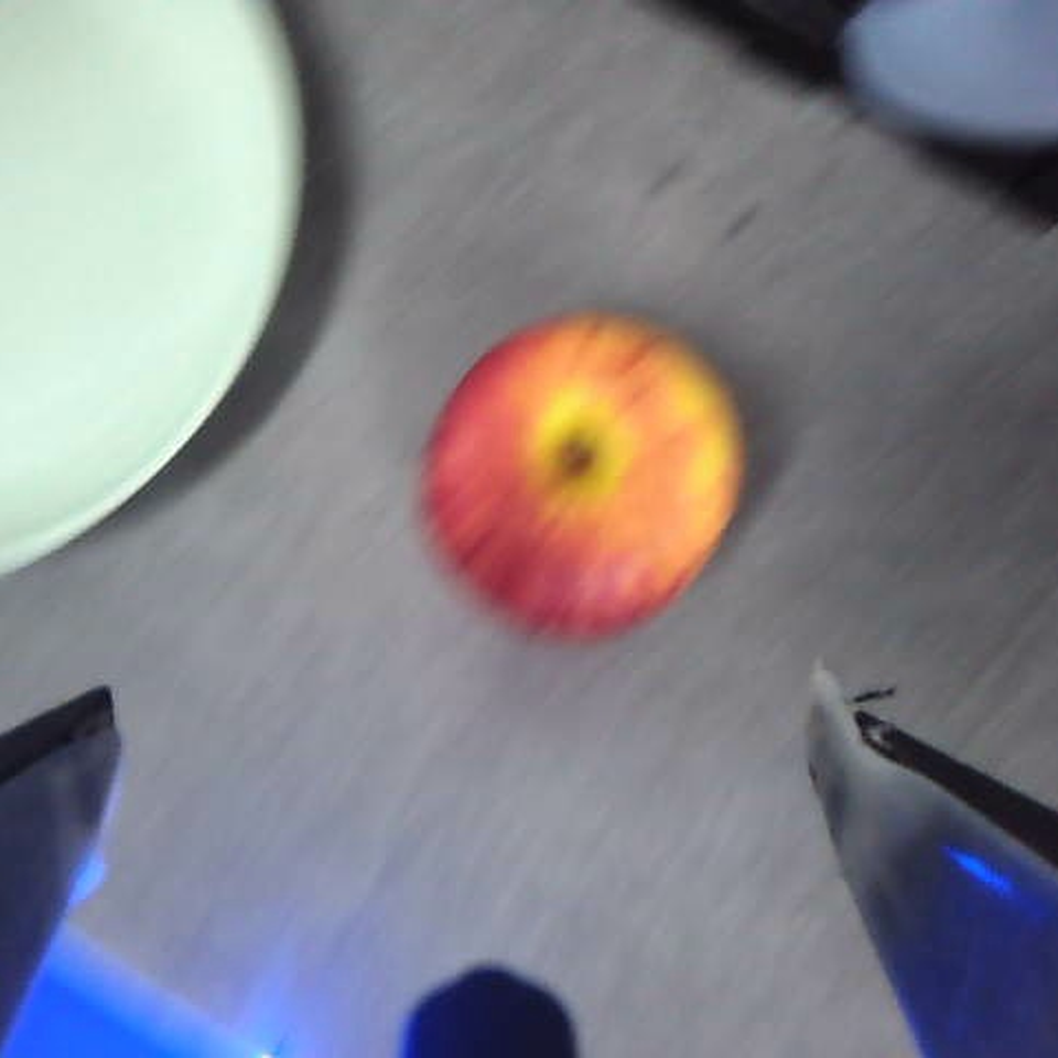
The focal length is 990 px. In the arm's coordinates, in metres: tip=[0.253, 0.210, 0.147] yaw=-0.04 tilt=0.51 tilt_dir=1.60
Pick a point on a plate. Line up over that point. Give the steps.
Plate: at (27, 208)
Where the gripper would land: (487, 692)
Gap right in the picture ≈ -0.132 m
Gap up in the picture ≈ 0.134 m
Picture right, in the arm's axes = (cos(yaw), sin(yaw)) = (cos(-0.04), sin(-0.04)) = (0.999, -0.040)
Picture up, in the arm's axes = (-sin(yaw), cos(yaw)) = (0.040, 0.999)
Move = gap right · picture right + gap up · picture up = -0.132 · (0.999, -0.040) + 0.134 · (0.040, 0.999) = (-0.127, 0.139) m
New position = tip + move = (0.253, 0.210) + (-0.127, 0.139) = (0.126, 0.349) m
Length of the move = √((-0.127)² + 0.139²) = 0.188 m
Already lined up (within 0.02 m)? 0.188 ≥ 0.02, so no
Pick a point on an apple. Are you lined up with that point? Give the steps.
Apple: at (585, 452)
Where the gripper would land: (487, 692)
Gap right in the picture ≈ 0.022 m
Gap up in the picture ≈ 0.053 m
Picture right, in the arm's axes = (cos(yaw), sin(yaw)) = (cos(-0.04), sin(-0.04)) = (0.999, -0.040)
Picture up, in the arm's axes = (-sin(yaw), cos(yaw)) = (0.040, 0.999)
Move = gap right · picture right + gap up · picture up = 0.022 · (0.999, -0.040) + 0.053 · (0.040, 0.999) = (0.024, 0.052) m
New position = tip + move = (0.253, 0.210) + (0.024, 0.052) = (0.277, 0.262) m
Length of the move = √(0.024² + 0.052²) = 0.057 m
Lined up (within 0.02 m)? 0.057 ≥ 0.02, so no
